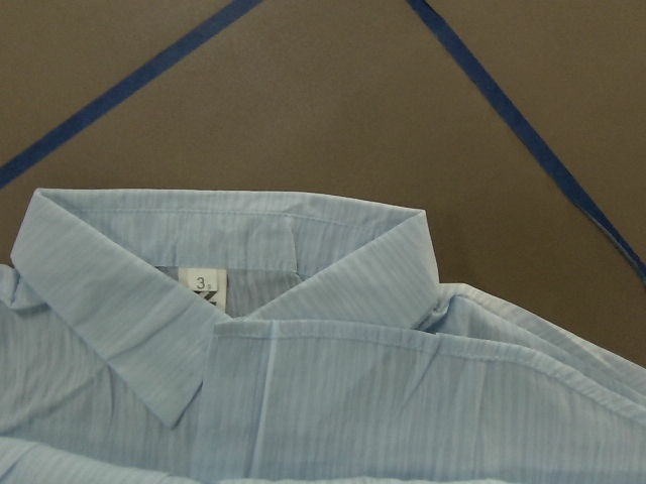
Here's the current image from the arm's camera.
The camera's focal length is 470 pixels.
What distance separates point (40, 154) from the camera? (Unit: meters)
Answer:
0.25 meters
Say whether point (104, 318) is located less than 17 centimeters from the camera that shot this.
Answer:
no
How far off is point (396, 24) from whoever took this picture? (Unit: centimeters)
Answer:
26 centimeters
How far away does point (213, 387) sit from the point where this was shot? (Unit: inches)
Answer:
9 inches
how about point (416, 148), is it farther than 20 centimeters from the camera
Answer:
yes
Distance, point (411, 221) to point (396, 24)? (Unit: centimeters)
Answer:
11 centimeters
